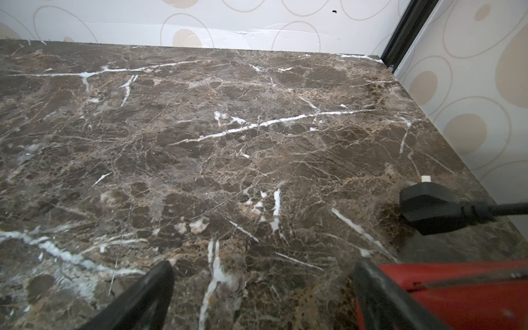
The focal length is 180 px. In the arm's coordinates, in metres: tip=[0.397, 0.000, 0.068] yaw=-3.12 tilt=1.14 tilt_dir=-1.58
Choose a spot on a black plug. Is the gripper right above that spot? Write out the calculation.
Black plug: at (426, 206)
Spot straight below the gripper: (259, 285)
Offset right in the image: about 0.139 m
Offset up in the image: about 0.053 m
Image right, in the arm's axes = (cos(yaw), sin(yaw)) = (cos(-3.12), sin(-3.12)) = (-1.000, -0.022)
Image up, in the arm's axes = (-sin(yaw), cos(yaw)) = (0.022, -1.000)
Move = offset right * image right + offset up * image up = 0.139 * (-1.000, -0.022) + 0.053 * (0.022, -1.000) = (-0.138, -0.056) m
Target = tip + move = (0.397, 0.000) + (-0.138, -0.056) = (0.259, -0.056) m
Distance to move = sqrt((-0.138)^2 + (-0.056)^2) = 0.149 m
Lined up (within 0.02 m)? 0.149 >= 0.02, so no
